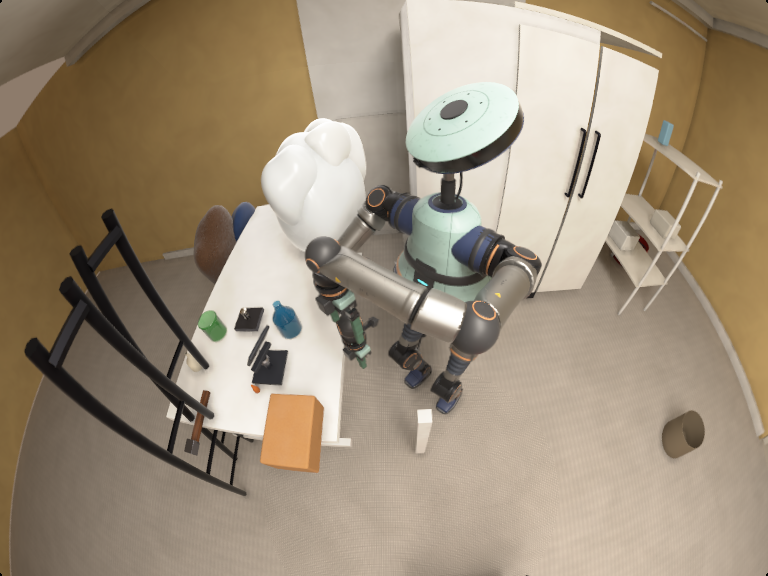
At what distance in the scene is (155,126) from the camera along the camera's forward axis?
1.744m

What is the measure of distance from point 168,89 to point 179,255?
78.47 inches

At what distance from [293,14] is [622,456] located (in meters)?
3.646

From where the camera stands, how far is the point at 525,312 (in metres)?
1.988

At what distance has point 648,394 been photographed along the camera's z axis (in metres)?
1.360

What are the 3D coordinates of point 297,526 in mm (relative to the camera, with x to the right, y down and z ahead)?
(-478, 1317, 1157)

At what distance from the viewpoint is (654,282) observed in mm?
1572

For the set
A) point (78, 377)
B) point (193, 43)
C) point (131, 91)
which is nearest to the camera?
point (193, 43)

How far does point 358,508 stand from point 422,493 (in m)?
0.356

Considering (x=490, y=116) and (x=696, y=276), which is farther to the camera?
(x=696, y=276)

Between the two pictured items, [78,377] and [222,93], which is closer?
[222,93]

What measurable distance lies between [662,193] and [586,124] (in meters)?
2.565

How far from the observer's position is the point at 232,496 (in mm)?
1255

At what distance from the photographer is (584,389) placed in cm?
151.5

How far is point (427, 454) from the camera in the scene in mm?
1416

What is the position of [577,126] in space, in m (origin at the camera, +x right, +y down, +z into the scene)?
(0.975, -0.813, 1.061)

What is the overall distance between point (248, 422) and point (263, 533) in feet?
3.095

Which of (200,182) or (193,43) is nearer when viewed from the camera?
(193,43)

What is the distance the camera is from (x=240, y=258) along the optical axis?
1536mm

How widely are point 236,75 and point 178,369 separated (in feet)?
7.806

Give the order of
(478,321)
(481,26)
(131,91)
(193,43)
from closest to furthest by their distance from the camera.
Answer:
(478,321) → (481,26) → (193,43) → (131,91)

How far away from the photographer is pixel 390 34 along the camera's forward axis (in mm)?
1413

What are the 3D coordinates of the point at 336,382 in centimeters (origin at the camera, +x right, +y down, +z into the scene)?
(-17.2, 34.2, 99.6)
